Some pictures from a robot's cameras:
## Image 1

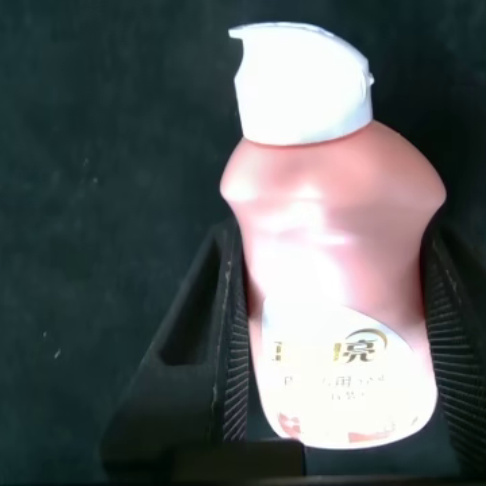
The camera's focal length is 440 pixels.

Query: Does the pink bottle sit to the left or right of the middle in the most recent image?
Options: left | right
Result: right
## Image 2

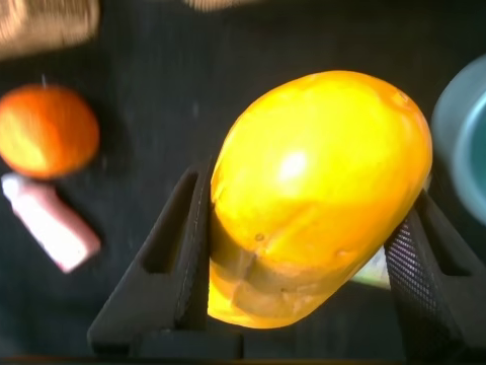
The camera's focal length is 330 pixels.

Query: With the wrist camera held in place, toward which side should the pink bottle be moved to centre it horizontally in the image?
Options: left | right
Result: right
